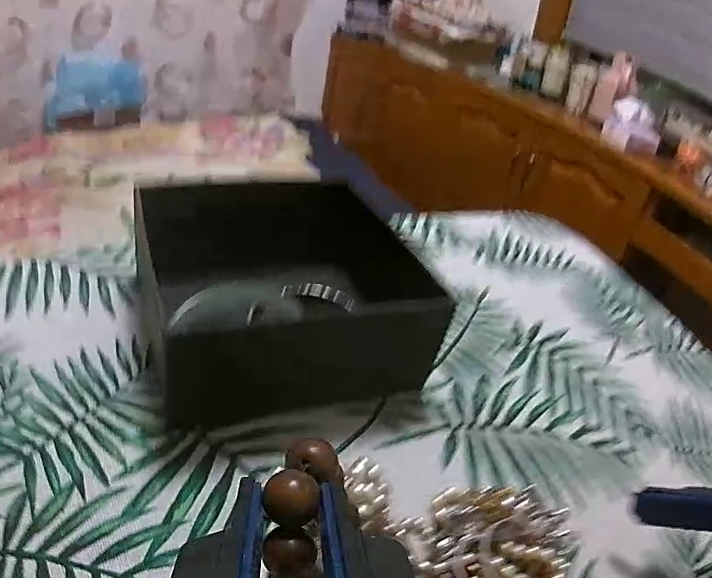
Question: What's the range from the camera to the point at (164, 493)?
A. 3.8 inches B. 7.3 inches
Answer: B

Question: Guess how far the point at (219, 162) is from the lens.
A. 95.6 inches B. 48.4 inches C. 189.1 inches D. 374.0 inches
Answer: B

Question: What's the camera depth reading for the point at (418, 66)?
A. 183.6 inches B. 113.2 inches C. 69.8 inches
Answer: C

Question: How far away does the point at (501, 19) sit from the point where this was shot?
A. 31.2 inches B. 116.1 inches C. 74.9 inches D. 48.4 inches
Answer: C

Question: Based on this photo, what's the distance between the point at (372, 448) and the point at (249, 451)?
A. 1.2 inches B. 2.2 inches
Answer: B

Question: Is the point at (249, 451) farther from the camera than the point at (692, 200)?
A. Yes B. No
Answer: B

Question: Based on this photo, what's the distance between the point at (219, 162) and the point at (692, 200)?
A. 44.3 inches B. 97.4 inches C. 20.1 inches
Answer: A

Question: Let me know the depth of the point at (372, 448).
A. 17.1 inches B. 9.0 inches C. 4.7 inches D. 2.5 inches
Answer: B

